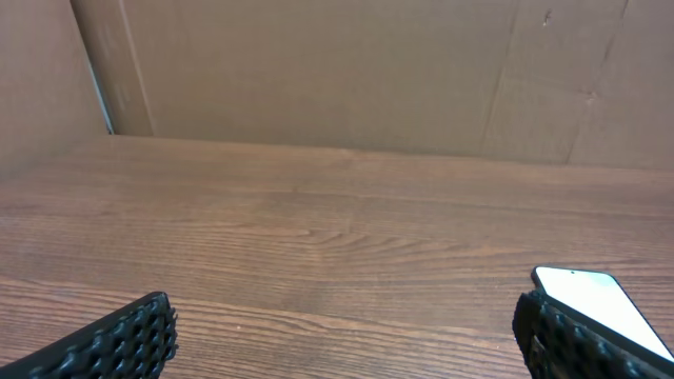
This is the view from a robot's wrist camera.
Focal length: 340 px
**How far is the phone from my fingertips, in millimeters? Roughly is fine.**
332

